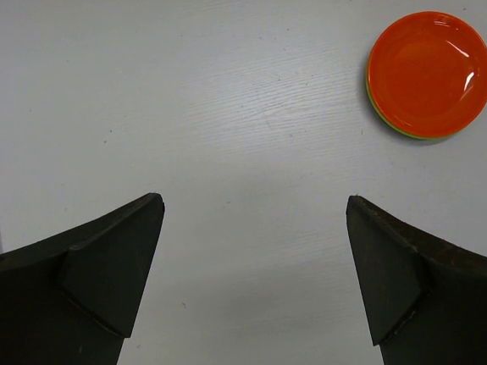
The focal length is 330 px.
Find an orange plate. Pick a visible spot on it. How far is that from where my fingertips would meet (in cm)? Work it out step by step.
Where the fingertips would meet: pixel (252, 202), depth ≈ 14.9 cm
Orange plate: pixel (429, 69), depth ≈ 41.1 cm
Forward = object depth - fingertip depth = 41.1 - 14.9 = 26.2 cm
Right of the fingertips ≈ 21.1 cm
Down from the fingertips ≈ -13.6 cm
Straight-line distance = √(forward² + right² + down²) = √(26.2² + 21.1² + (-13.6)²) = 36.3 cm
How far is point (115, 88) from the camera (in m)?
0.432
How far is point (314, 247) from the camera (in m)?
0.420
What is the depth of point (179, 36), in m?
0.432
